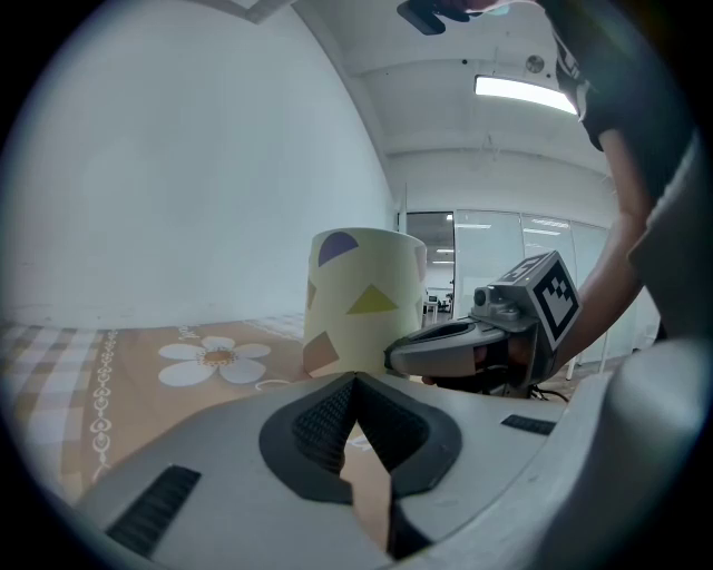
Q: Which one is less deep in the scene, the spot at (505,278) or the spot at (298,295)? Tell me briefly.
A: Should be the spot at (505,278).
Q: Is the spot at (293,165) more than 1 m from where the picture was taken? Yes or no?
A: No.
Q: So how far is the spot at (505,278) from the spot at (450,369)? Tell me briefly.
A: They're about 0.119 m apart.
